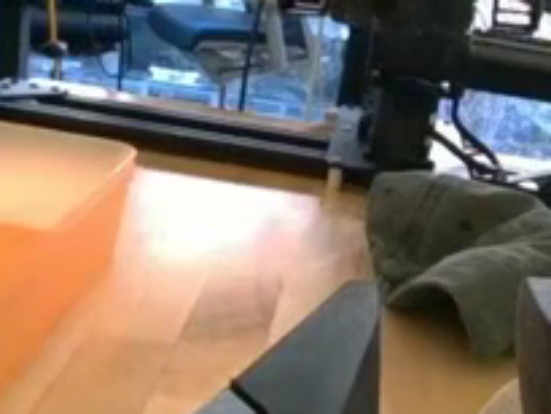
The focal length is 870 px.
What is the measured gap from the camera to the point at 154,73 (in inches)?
130.88

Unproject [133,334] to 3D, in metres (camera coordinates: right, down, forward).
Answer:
(-0.078, 0.070, 0.494)

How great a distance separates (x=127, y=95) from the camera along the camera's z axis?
878 mm

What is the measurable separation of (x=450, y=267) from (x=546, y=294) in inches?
17.04

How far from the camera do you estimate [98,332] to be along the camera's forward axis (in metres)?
0.493

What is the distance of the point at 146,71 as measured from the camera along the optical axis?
3324 mm

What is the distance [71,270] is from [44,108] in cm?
34.3

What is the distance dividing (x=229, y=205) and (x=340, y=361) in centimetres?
60.5

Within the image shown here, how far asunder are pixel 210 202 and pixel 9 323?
0.285m

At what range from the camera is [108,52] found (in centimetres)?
322.6

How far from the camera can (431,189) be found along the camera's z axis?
0.612 meters

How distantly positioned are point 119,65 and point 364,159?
2682 mm

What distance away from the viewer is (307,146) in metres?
0.799

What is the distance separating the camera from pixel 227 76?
313.2cm

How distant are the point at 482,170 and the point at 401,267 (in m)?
0.207

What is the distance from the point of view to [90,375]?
17.83 inches

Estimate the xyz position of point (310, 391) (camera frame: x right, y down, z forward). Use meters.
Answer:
(0.003, 0.015, 0.074)

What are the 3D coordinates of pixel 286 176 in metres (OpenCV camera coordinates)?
(0.011, -0.028, 0.764)
